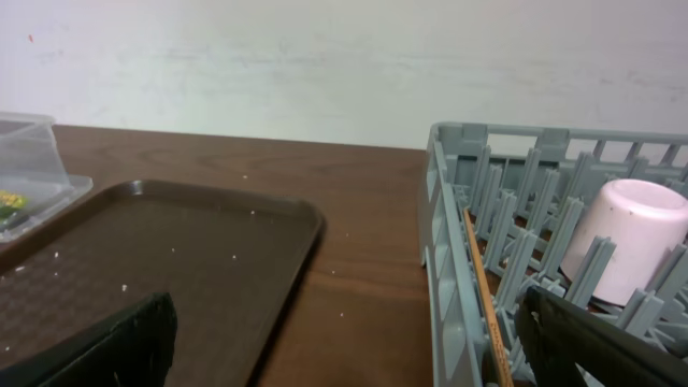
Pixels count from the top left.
* **the brown serving tray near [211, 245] left or right of hand:** Left
